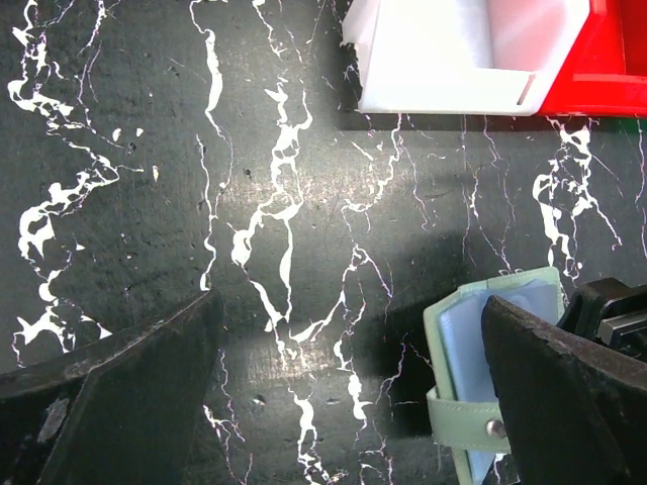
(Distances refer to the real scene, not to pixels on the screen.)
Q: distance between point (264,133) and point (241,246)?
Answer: around 6.9 cm
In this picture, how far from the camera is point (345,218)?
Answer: around 27.6 cm
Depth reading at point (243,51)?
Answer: around 26.7 cm
